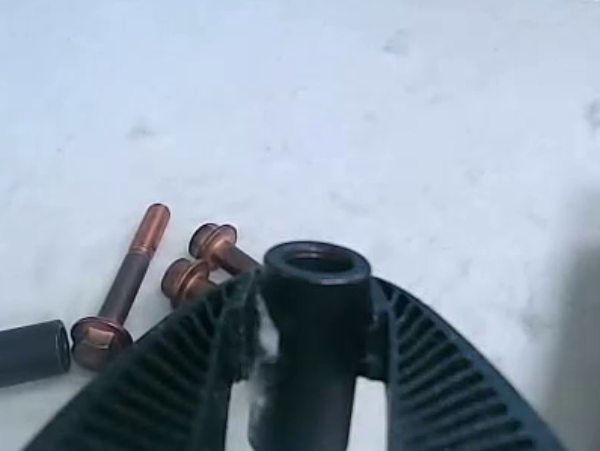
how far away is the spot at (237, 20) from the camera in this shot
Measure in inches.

The depth is 15.5 in.

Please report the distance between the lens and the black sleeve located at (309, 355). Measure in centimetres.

The depth is 12.8 cm.

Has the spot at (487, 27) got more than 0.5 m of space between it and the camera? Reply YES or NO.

NO

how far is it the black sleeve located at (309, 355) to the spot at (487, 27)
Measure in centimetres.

Just about 30.8 cm.

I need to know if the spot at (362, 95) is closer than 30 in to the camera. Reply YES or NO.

YES

